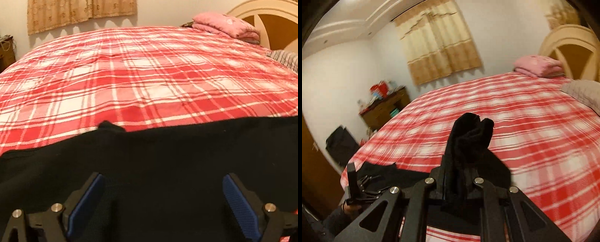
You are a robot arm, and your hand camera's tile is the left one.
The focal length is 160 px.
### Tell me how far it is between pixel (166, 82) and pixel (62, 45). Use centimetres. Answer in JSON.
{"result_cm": 73.7}

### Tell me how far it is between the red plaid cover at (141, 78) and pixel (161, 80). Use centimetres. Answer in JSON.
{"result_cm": 4.3}

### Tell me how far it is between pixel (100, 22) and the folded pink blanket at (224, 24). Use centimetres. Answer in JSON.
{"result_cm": 158.2}

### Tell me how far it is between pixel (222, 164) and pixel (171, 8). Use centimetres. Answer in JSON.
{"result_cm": 238.4}

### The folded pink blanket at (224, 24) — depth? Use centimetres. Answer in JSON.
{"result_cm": 100.6}

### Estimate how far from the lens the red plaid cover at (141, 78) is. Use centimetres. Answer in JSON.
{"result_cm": 33.1}

